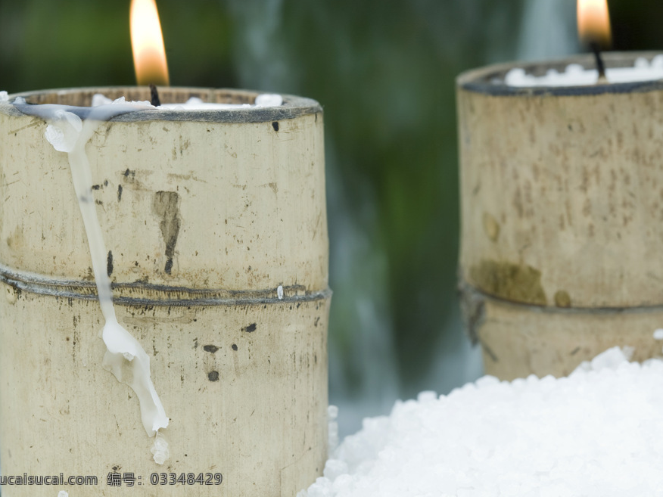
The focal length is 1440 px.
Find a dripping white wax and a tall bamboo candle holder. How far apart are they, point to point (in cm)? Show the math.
Dripping white wax: pixel (112, 332), depth: about 30.7 cm
Tall bamboo candle holder: pixel (607, 218), depth: about 38.3 cm
Difference in the image plane: about 12.0 cm
Depth difference = 38.3 - 30.7 = 7.6 cm
Total distance = sqrt(difference in the image plane^2 + depth difference^2) = sqrt(12.0^2 + 7.6^2) = 14.2 cm
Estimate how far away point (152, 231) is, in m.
0.307
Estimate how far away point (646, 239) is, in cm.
38.2
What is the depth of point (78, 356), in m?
0.310
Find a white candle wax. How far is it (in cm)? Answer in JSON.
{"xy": [591, 74], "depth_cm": 42.9}
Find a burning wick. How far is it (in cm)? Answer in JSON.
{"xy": [592, 5], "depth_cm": 42.6}
